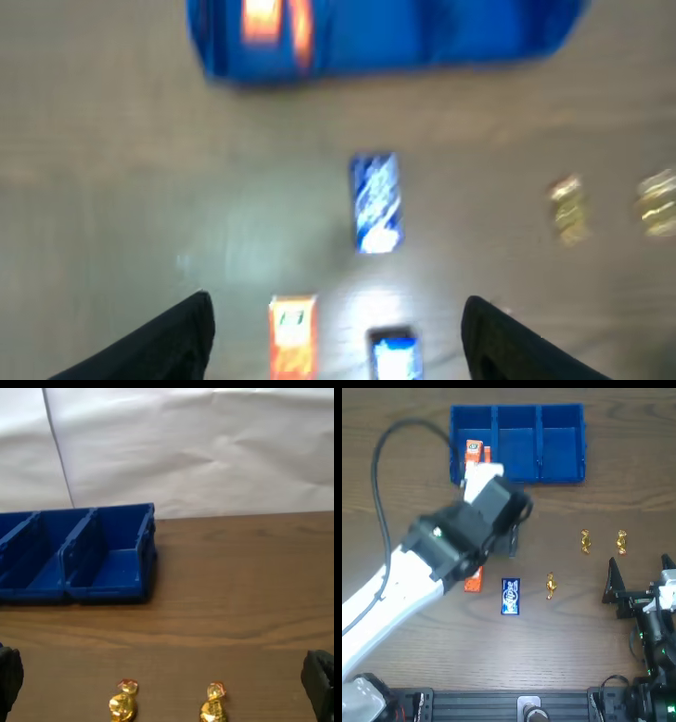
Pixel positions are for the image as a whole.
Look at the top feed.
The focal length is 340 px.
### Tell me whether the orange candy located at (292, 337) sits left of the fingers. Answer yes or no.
Yes

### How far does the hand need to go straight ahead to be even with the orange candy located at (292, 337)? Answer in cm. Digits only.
12.5

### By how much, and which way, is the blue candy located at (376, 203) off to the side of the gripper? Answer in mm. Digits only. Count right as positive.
25

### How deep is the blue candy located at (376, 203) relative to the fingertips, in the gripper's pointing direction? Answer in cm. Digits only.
17.2

